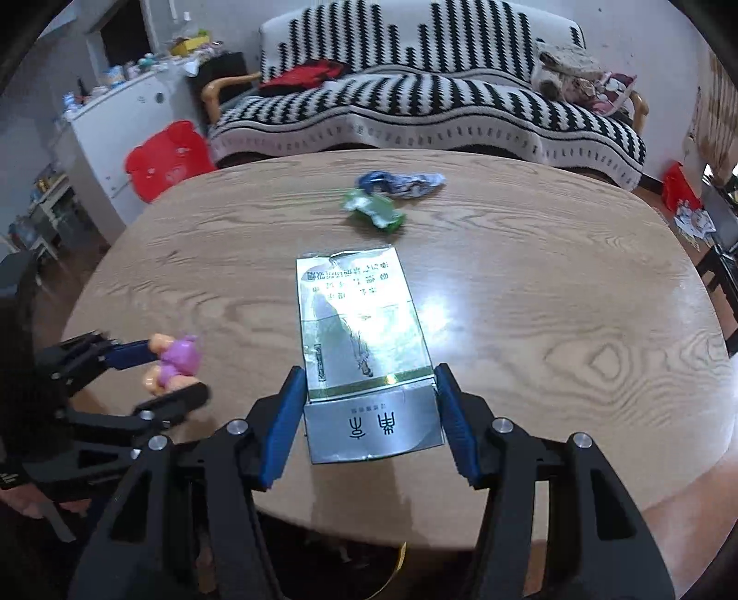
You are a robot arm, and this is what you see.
Input: How far off is the spot at pixel (345, 227) from whoever took this picture (centimetres)? No need to be exact.
Output: about 33 centimetres
Input: Need the camera-distance difference: the spot at pixel (336, 75) minus the spot at pixel (348, 435). In centimetres, please. No need to be exact.
Output: about 78 centimetres
Input: What's the distance to the spot at pixel (429, 516) from the camera position (centimetres)? No need to be exact.
Output: about 15 centimetres
